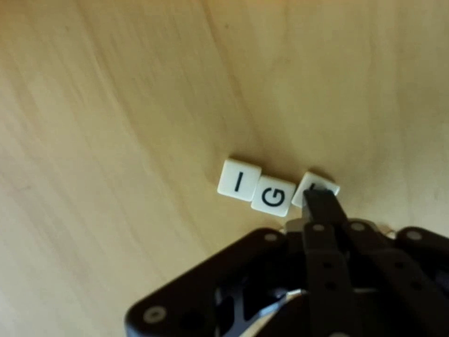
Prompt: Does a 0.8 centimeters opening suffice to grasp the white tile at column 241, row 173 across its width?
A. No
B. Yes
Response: A

